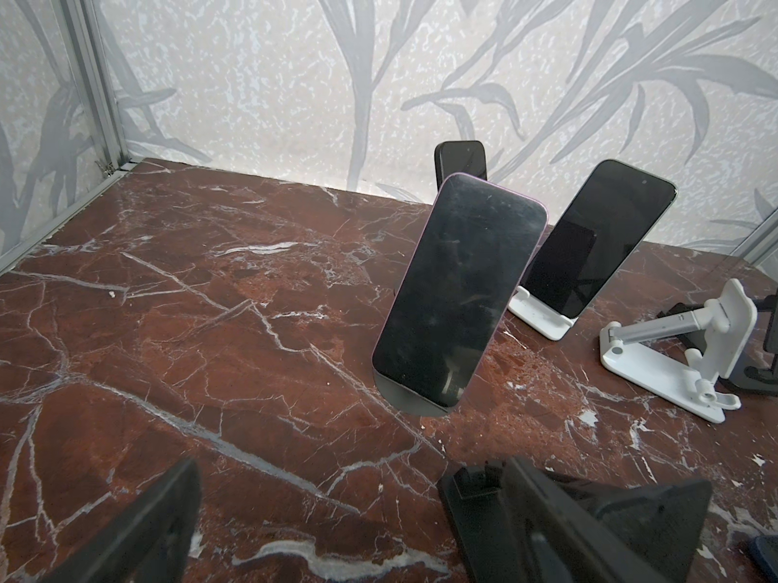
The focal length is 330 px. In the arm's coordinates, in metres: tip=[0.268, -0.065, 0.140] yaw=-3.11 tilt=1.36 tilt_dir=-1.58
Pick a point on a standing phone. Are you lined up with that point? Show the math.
Standing phone: pixel (457, 293)
Spot straight below the gripper: below the picture
Gap right in the picture ≈ 0.080 m
Gap up in the picture ≈ 0.133 m
Picture right, in the arm's axes = (cos(yaw), sin(yaw)) = (cos(-3.11), sin(-3.11)) = (-1.000, -0.032)
Picture up, in the arm's axes = (-sin(yaw), cos(yaw)) = (0.032, -1.000)
Move = gap right × picture right + gap up × picture up = 0.080 × (-1.000, -0.032) + 0.133 × (0.032, -1.000) = (-0.076, -0.136) m
New position = tip + move = (0.268, -0.065) + (-0.076, -0.136) = (0.192, -0.201) m
Length of the move = √((-0.076)² + (-0.136)²) = 0.156 m
Lined up (within 0.02 m)? 0.156 ≥ 0.02, so no
